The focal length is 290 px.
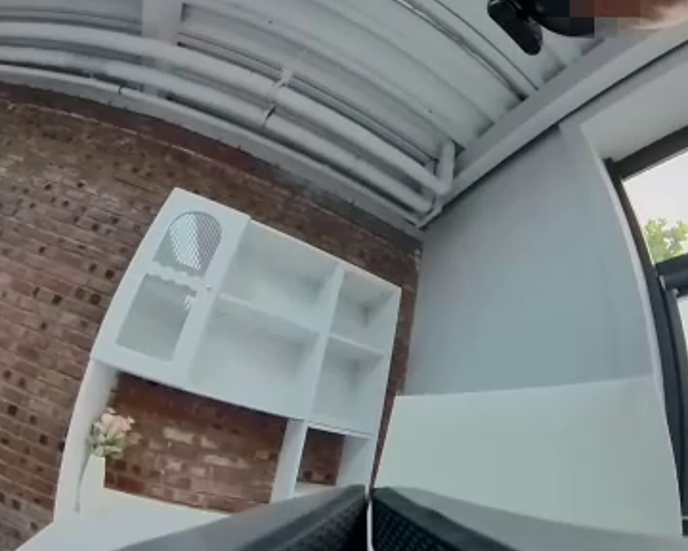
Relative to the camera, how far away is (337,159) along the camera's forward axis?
158.0cm

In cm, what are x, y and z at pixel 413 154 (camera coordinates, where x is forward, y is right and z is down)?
(192.1, 45.1, -83.1)

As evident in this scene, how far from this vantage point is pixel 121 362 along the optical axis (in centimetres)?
72.2

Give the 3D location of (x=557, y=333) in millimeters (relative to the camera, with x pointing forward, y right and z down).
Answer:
(888, 786, 180)

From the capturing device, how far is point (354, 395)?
4.001 ft

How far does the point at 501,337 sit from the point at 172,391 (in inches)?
54.68

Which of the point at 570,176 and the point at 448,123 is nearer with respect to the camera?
the point at 570,176

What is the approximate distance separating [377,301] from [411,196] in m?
0.69

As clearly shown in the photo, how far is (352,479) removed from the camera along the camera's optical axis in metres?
0.94

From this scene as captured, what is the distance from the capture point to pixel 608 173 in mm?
1159

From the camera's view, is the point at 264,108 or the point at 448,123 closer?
the point at 264,108

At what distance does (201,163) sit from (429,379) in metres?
1.70

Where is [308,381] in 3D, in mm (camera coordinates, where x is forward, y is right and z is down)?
(968, -131, 370)

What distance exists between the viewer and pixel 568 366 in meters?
0.78

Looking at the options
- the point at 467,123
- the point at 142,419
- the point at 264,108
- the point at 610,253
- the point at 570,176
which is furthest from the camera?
the point at 467,123

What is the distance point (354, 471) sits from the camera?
0.95 metres

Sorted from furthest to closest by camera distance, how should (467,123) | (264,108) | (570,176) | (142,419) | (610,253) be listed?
(467,123) → (264,108) → (570,176) → (142,419) → (610,253)

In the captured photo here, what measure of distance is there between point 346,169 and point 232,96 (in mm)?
714

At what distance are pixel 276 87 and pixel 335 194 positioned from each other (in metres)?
0.73

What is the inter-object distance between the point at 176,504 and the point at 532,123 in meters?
2.43

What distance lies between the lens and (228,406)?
1.07m

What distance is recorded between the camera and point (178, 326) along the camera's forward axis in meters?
0.84

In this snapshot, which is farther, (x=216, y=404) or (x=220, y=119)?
(x=220, y=119)
